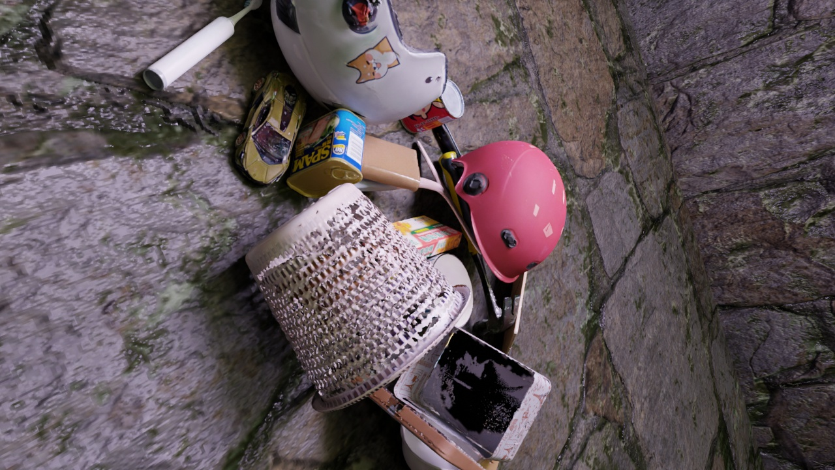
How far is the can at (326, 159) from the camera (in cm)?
77.5
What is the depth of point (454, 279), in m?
0.898
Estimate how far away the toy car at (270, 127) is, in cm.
75.2
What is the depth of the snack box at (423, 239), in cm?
90.7
